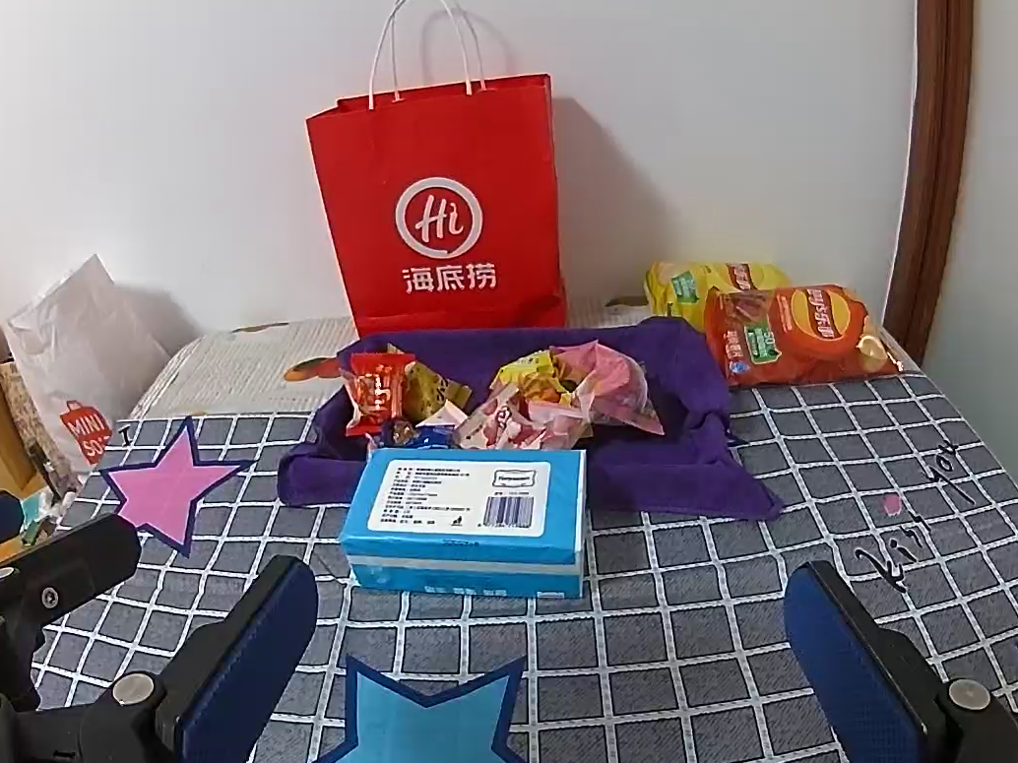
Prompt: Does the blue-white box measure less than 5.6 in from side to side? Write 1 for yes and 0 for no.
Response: 1

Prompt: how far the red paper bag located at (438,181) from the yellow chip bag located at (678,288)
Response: 10.7 in

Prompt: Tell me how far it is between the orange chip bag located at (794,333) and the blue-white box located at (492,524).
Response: 14.0 in

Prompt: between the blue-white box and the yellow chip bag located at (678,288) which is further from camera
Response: the yellow chip bag

